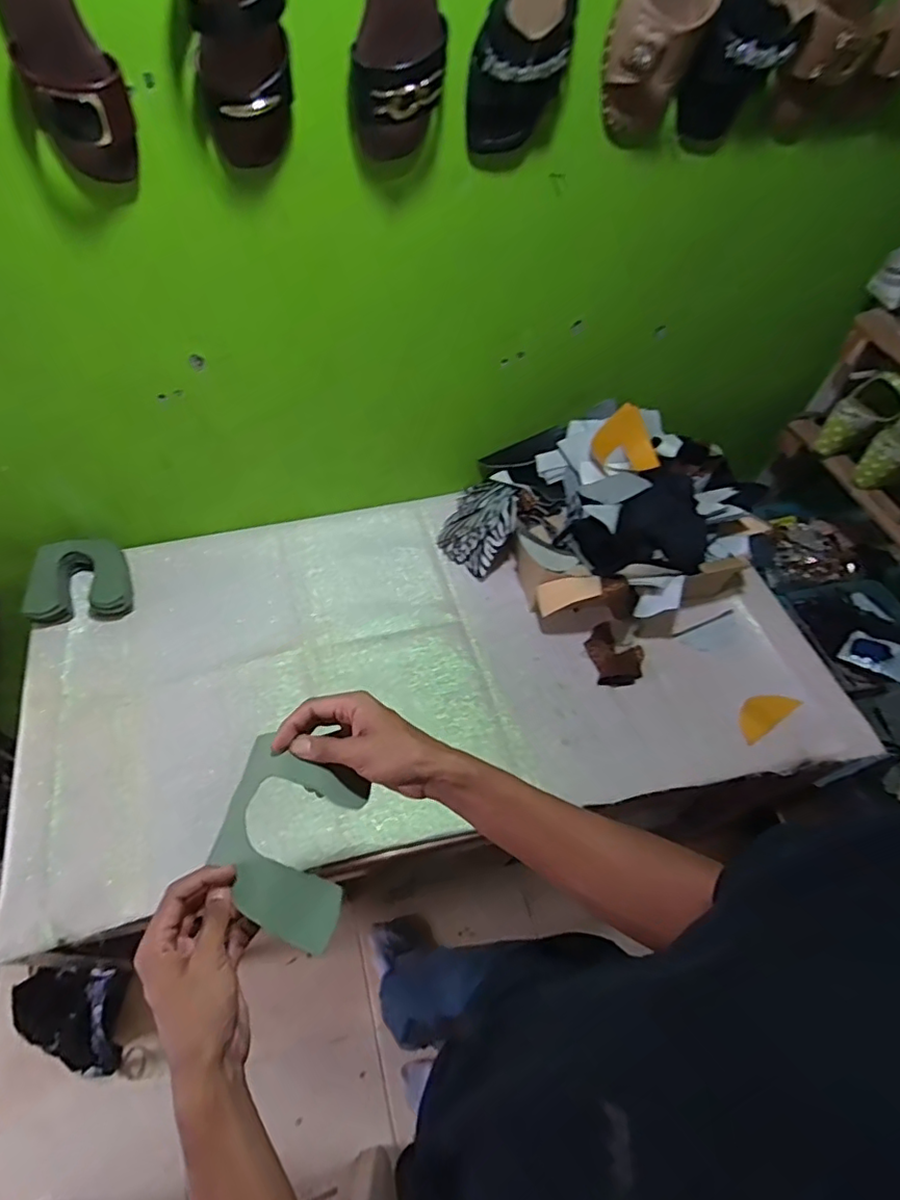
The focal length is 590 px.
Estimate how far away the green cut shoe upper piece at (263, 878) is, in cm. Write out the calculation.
Edges: (340, 767), (269, 935)
Real size ~ 14.8 cm
Size in pixels = sqrt((340 - 269)**2 + (935 - 767)**2) = 182 px
Depth = focal length * real size / size in pixels = 590 * 14.8 / 182 = 48.0 cm
